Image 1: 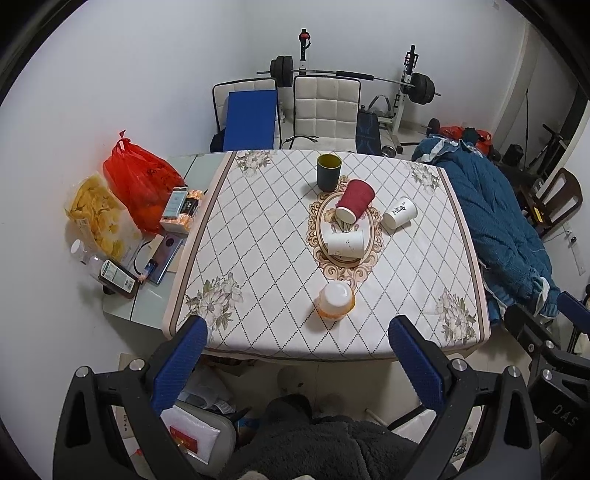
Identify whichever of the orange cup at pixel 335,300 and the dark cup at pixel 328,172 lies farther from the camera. the dark cup
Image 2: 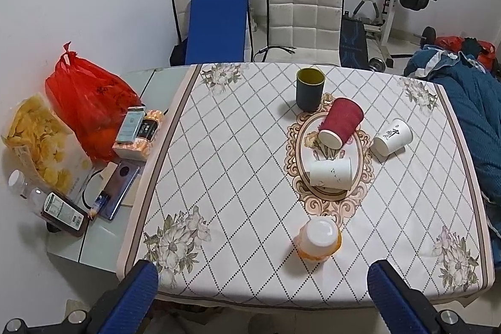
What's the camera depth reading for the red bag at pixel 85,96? 20.7 inches
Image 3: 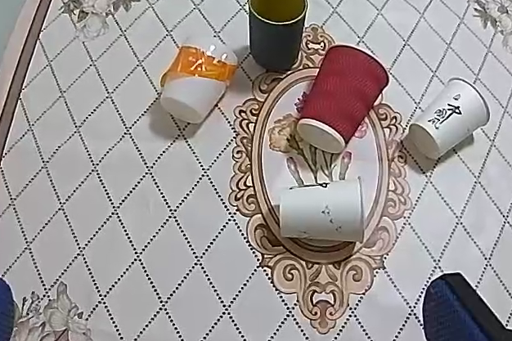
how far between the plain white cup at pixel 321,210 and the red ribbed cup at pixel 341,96 5.4 inches
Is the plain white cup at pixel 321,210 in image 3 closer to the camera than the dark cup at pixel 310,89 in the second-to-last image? yes
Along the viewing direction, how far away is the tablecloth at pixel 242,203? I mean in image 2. 21.8 inches
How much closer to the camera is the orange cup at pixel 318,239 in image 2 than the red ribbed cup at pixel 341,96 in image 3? 5.2 inches
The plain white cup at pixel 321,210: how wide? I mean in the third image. 3.6 inches
